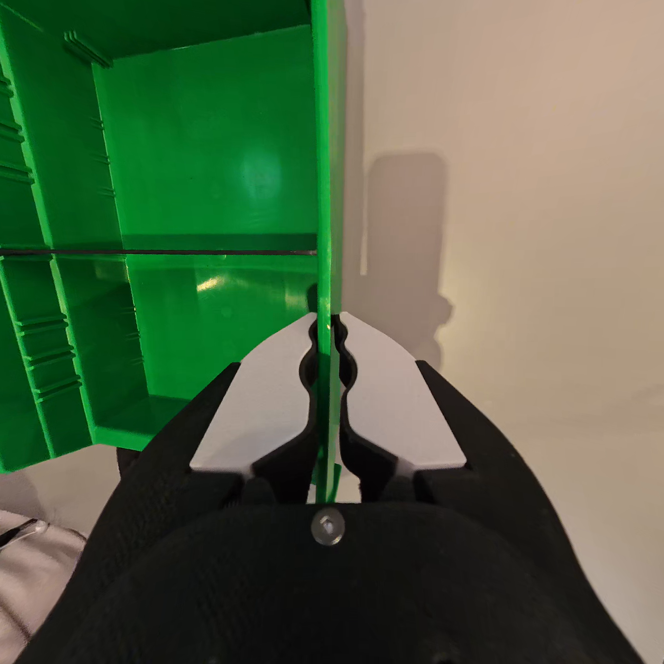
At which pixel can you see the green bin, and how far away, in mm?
(201,172), 199 mm

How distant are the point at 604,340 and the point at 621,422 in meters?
0.057

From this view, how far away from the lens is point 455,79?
15.6 centimetres

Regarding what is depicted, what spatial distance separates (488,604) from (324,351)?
0.089 meters

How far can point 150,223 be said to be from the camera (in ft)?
0.709

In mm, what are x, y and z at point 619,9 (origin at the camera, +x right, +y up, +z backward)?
(139, 156, -135)

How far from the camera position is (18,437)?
17.9 centimetres

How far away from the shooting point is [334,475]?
0.580 ft

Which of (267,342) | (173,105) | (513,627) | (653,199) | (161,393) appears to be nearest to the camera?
(513,627)

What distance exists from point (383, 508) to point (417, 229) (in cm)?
16.8

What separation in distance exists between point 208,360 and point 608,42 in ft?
1.016

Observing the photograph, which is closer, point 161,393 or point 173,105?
point 173,105

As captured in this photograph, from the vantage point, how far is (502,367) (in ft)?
0.619

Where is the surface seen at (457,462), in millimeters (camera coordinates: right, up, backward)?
(29, -30, -65)

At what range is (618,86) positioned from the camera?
5.58 inches

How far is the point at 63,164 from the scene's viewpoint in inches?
7.33

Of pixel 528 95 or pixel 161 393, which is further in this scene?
pixel 161 393

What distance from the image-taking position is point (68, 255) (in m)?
0.195
